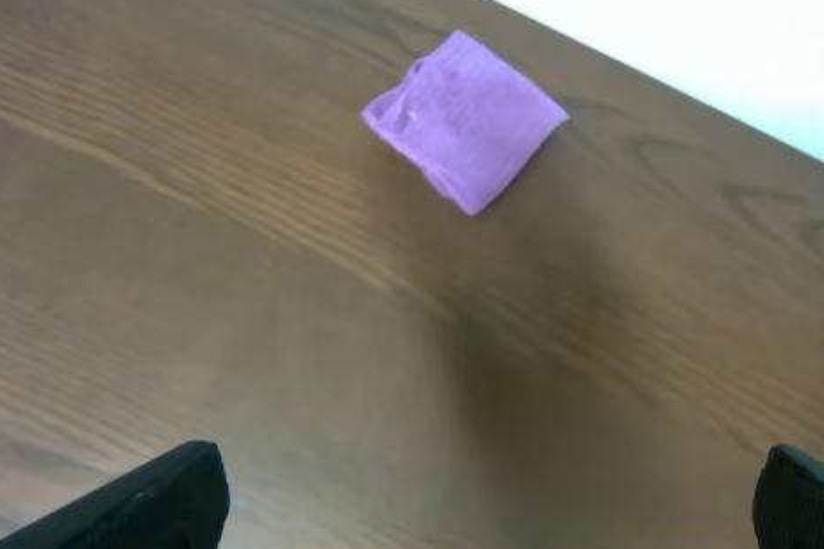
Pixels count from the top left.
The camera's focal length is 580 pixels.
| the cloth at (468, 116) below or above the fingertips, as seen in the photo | above |
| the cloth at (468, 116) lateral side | left |
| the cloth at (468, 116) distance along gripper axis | 0.429 m |
